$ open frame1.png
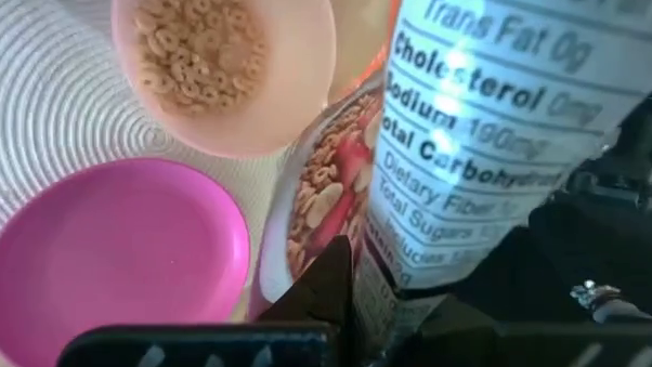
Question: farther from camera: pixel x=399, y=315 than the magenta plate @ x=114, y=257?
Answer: no

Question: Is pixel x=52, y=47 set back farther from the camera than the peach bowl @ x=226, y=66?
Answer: no

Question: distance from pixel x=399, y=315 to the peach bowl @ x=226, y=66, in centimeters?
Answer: 29.6

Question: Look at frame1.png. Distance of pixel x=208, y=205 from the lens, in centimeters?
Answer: 32.3

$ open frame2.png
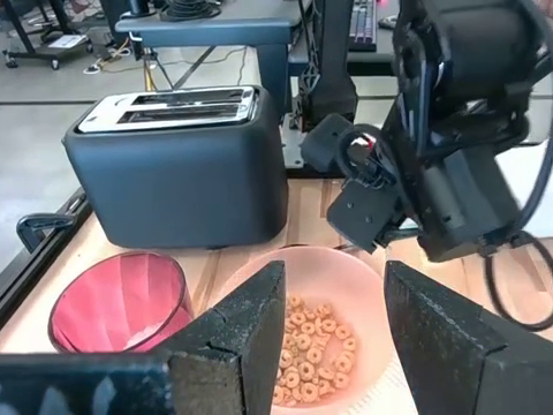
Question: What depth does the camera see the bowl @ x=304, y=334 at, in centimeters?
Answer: 38.5

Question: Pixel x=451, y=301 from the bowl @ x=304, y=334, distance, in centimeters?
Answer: 33.0

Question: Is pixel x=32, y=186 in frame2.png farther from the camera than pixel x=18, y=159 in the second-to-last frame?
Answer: yes

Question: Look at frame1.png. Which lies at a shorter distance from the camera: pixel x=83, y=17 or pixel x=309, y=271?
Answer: pixel x=309, y=271

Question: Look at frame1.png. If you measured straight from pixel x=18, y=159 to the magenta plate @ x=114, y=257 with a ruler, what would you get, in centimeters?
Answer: 9.9

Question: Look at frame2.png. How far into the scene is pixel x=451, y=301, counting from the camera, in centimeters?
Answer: 7.5

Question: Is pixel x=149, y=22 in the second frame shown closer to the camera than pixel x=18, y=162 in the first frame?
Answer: no

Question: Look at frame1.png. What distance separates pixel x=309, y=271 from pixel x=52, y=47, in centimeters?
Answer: 26.7

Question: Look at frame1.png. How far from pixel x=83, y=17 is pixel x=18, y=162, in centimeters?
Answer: 11.1

